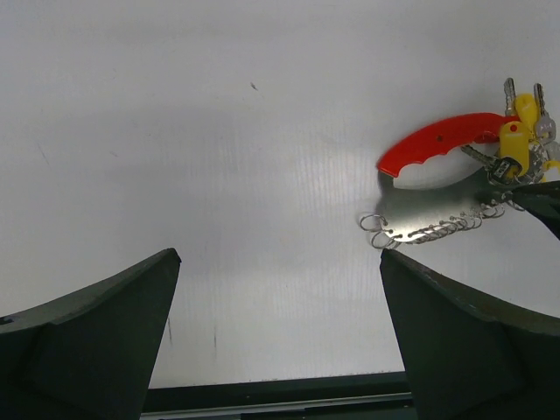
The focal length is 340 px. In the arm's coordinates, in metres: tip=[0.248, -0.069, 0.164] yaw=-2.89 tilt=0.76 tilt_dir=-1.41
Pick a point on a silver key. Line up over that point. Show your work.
Silver key: at (545, 127)
Spot straight below the gripper: (266, 211)
Error right in the image ~ 0.247 m
Error up in the image ~ 0.074 m
Image right, in the arm's axes = (cos(yaw), sin(yaw)) = (cos(-2.89), sin(-2.89)) = (-0.969, -0.249)
Image up, in the arm's axes = (-sin(yaw), cos(yaw)) = (0.249, -0.969)
Move = error right * image right + error up * image up = 0.247 * (-0.969, -0.249) + 0.074 * (0.249, -0.969) = (-0.221, -0.133) m
New position = tip + move = (0.248, -0.069) + (-0.221, -0.133) = (0.027, -0.202) m
Length of the move = sqrt((-0.221)**2 + (-0.133)**2) = 0.258 m
Lined up to begin with (within 0.02 m)? 0.258 >= 0.02, so no
